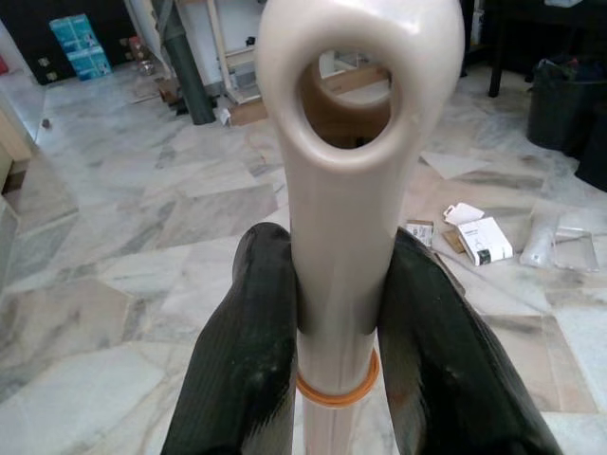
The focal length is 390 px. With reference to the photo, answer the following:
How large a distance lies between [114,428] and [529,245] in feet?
3.787

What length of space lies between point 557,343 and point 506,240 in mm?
341

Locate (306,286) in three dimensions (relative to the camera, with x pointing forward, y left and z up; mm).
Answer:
(80, 0, -12)

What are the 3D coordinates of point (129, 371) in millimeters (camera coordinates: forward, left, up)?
(1004, 455, -376)

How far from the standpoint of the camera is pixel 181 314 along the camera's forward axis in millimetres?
1118

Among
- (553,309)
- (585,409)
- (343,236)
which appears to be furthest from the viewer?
(553,309)

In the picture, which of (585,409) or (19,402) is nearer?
(585,409)

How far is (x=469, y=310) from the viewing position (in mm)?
74

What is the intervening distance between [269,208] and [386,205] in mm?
1374

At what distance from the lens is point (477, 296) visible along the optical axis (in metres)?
1.004

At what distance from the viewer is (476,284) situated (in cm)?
103.1

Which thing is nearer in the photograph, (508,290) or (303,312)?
(303,312)

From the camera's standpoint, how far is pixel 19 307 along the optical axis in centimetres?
125.0

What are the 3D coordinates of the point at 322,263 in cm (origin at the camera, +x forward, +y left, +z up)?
(7.3, -0.3, -0.7)

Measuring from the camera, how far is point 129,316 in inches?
45.18

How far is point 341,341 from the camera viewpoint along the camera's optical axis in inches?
3.58

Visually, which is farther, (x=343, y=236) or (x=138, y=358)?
(x=138, y=358)

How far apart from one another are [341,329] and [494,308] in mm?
1012

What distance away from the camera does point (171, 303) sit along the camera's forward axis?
115.7 cm

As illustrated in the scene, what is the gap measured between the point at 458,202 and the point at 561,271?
0.381 meters

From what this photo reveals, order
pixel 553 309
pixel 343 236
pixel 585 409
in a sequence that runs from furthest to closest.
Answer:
pixel 553 309
pixel 585 409
pixel 343 236

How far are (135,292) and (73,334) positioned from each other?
19.7 cm

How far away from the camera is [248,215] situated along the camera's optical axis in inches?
56.05
